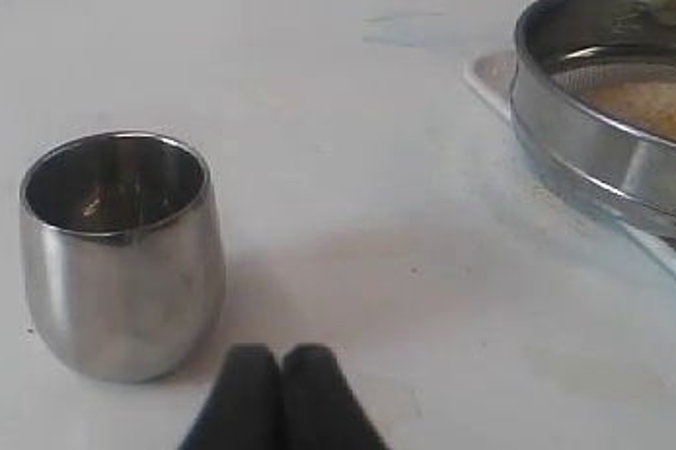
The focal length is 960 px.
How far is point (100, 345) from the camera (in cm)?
33.4
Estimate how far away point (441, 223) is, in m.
0.439
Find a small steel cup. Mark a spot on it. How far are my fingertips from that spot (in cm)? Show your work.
Where the fingertips would meet: pixel (279, 415), depth ≈ 12.0 cm
Small steel cup: pixel (123, 262), depth ≈ 31.5 cm
Forward = object depth - fingertip depth = 31.5 - 12.0 = 19.5 cm
Right of the fingertips ≈ -4.9 cm
Down from the fingertips ≈ 0.2 cm
Straight-line distance = √(forward² + right² + down²) = √(19.5² + (-4.9)² + 0.2²) = 20.1 cm
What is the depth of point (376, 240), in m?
0.427
